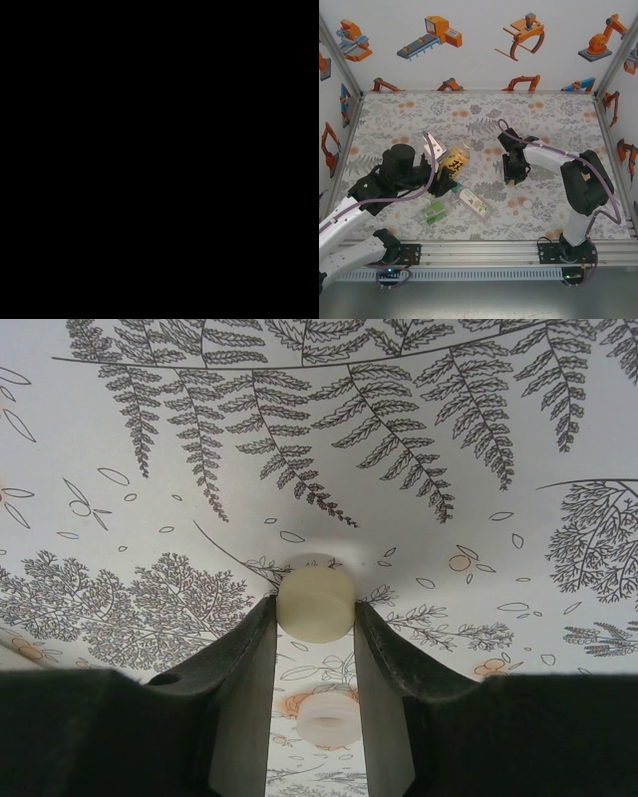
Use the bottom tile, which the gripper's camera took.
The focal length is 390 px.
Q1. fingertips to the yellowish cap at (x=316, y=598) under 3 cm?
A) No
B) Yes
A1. B) Yes

